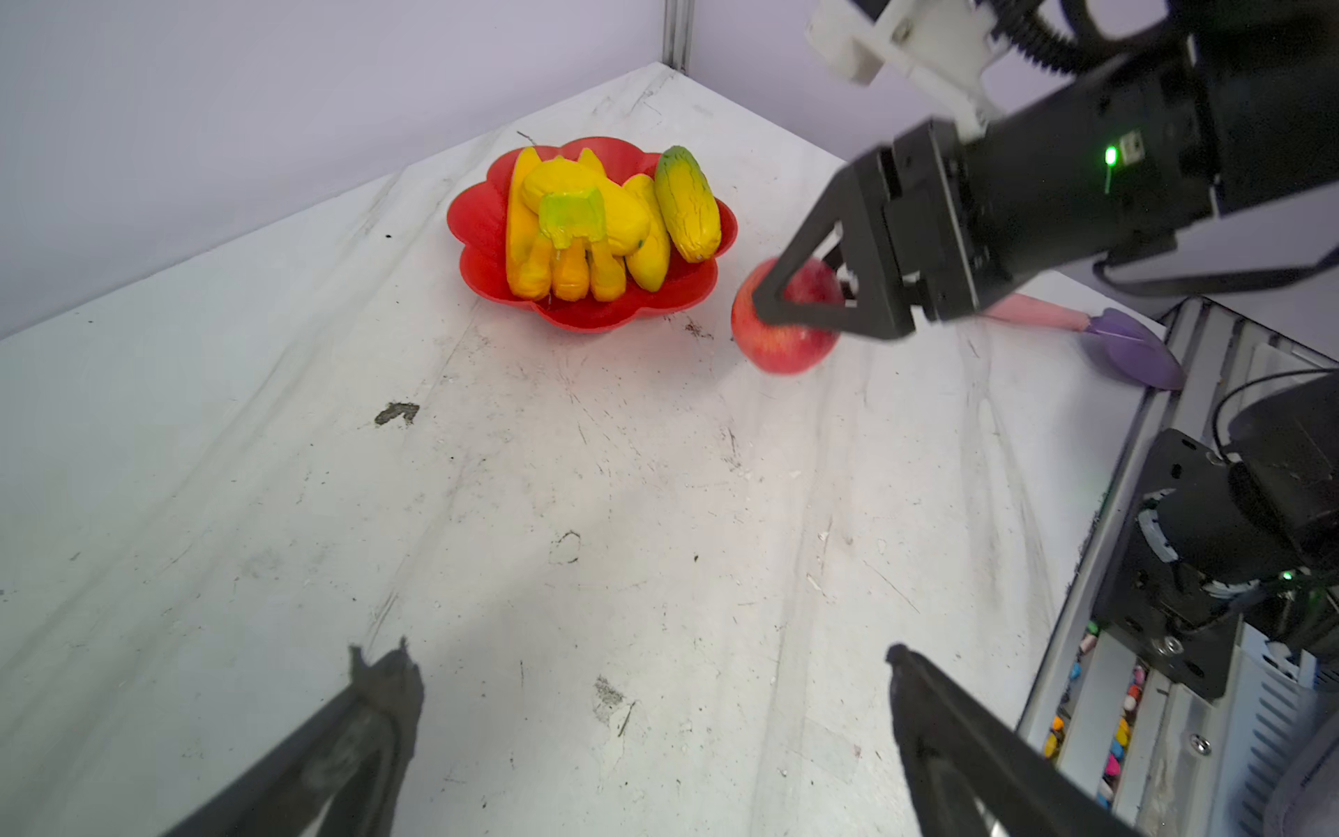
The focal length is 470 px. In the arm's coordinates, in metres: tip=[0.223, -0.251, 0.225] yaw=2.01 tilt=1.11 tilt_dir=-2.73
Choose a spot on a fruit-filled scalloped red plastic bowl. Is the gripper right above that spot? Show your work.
Fruit-filled scalloped red plastic bowl: pixel (479, 217)
Going straight down, the gripper lands at: (633, 754)
Offset right in the picture ≈ -0.148 m
Offset up in the picture ≈ 0.371 m
Picture right, in the arm's axes = (cos(yaw), sin(yaw)) = (cos(2.01), sin(2.01)) = (-0.425, 0.905)
Picture up, in the arm's axes = (-sin(yaw), cos(yaw)) = (-0.905, -0.425)
Move = offset right · picture right + offset up · picture up = -0.148 · (-0.425, 0.905) + 0.371 · (-0.905, -0.425) = (-0.273, -0.292) m
New position = tip + move = (0.223, -0.251) + (-0.273, -0.292) = (-0.050, -0.543) m
Distance to move = √((-0.273)² + (-0.292)²) = 0.400 m
Lined up (within 0.02 m)? 0.400 ≥ 0.02, so no
